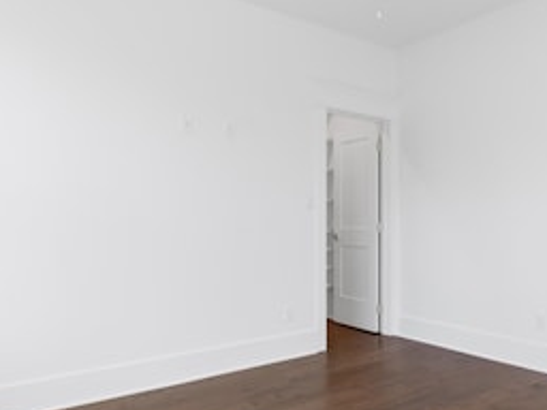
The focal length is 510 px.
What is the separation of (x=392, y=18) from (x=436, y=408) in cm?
310

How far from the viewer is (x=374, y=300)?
16.2 feet

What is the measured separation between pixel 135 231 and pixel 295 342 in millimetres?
1513

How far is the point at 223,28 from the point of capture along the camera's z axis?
4.07 metres

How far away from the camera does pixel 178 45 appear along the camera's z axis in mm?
3915

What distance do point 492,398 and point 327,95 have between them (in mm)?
2840

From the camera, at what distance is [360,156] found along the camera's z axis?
208 inches

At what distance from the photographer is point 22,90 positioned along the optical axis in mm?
3472

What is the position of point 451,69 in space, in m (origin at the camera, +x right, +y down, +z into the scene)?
(1.60, -1.20, 4.25)

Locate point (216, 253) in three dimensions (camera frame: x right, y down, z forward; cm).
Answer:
(-34, 36, 398)

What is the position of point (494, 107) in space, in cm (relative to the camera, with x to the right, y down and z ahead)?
(182, -80, 383)

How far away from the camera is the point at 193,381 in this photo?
379cm

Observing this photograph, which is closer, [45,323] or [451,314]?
[45,323]

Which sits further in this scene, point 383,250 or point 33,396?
point 383,250

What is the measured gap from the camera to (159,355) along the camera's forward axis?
12.3ft

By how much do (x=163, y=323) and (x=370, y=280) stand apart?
83.4 inches

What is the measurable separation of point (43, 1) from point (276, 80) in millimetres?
1555

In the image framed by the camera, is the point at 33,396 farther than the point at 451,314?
No

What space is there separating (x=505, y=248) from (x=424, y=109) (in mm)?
1563

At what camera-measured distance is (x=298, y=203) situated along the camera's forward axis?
4310 mm

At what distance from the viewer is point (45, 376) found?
343 centimetres
